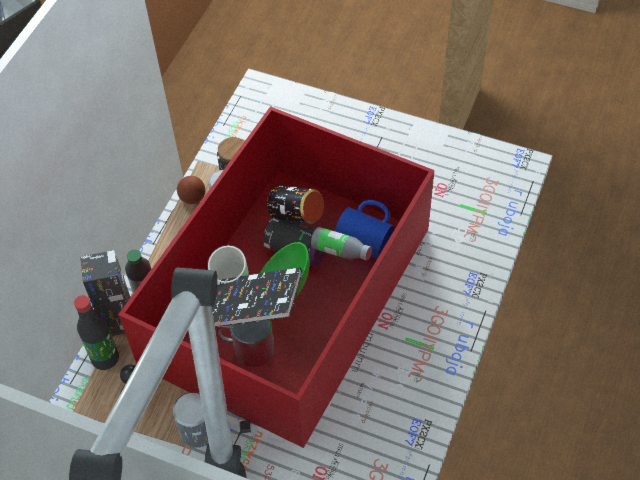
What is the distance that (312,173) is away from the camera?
243.1cm

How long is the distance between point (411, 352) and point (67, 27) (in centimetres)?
105.1

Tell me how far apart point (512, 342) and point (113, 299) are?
1.432 m

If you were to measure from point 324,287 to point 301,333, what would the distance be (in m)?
0.125

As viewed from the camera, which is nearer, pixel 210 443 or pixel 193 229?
pixel 210 443

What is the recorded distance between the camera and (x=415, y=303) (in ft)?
7.498

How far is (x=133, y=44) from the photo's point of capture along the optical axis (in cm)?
267.1

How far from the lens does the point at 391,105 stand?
3.690 metres

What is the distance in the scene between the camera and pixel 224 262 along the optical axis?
218.7cm

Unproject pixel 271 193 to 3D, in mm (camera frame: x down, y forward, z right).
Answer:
(-101, 2278, -106)

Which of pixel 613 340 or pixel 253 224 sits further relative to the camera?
pixel 613 340

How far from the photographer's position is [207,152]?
253.9 cm

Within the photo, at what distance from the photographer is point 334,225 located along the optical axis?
2.401 m

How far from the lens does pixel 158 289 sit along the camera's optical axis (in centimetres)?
213.5

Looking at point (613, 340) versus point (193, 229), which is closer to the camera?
point (193, 229)

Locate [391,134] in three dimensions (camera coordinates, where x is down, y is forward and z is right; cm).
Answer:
(-25.8, 255.6, 17.5)

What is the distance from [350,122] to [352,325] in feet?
2.246
